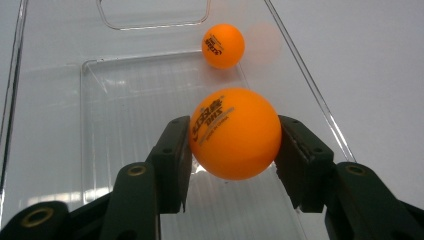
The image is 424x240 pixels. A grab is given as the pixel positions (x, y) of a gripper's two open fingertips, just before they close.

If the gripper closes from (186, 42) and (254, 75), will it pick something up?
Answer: Yes

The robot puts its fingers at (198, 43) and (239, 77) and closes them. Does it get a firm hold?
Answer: Yes

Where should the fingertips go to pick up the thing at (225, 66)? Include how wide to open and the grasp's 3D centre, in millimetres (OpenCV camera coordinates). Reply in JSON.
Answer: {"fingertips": [[189, 50], [250, 66]], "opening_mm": 62, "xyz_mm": [8, -60, 212]}

